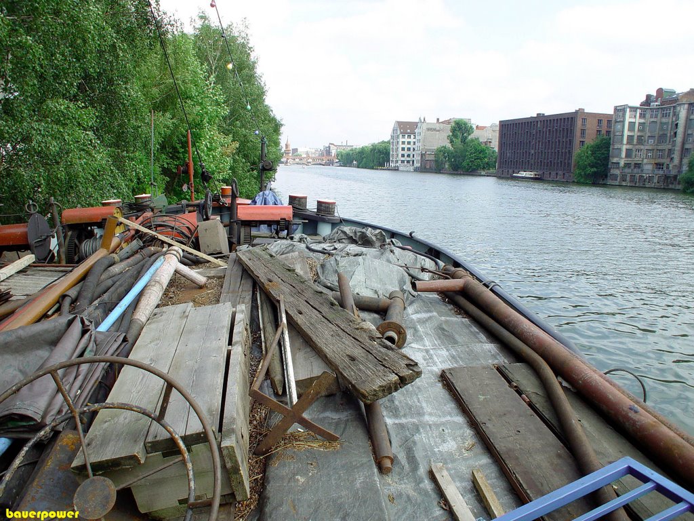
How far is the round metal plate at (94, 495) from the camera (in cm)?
169.1
